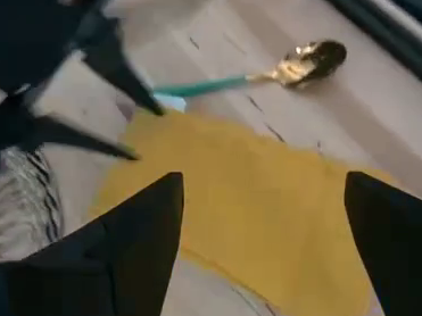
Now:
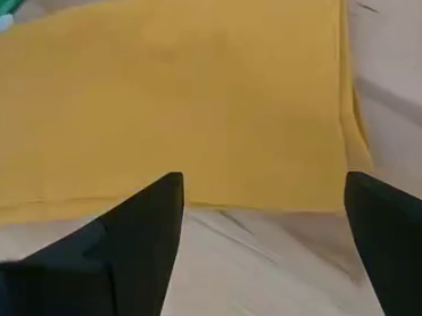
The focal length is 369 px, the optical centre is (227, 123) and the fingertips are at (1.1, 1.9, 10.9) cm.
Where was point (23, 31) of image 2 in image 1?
[186, 121]
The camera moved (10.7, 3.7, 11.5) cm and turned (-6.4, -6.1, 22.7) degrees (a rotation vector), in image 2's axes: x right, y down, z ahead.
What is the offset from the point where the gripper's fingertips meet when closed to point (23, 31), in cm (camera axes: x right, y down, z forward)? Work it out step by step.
In image 1: (186, 121)
Lens distortion: small
Without the rotation = (186, 121) rotated by (6.4, 6.1, -22.7) degrees = (219, 89)
Parallax in x = 219 − 23 = 196 px
Pixels from centre = 219 − 227 = -8 px
Depth = (focal length × move right − pixels from centre × move ahead) / parallax = (369 × 10.7 − (-8) × 11.5) / 196 = (3948.3 − (-92)) / 196 = 4040.3 / 196 = 20.6 cm
Right of the camera = (x − centre x) × depth / focal length = (23 − 227) × 20.6 / 369 = -11.4 cm
Down from the camera = (y − centre y) × depth / focal length = (31 − 123) × 20.6 / 369 = -5.1 cm
From the fingertips = (right, down, depth) − fingertips = (-11.4, -5.1, 20.6) − (1.1, 1.9, 10.9) = (-12.5, -7.0, 9.7) cm
Between the fingers? no
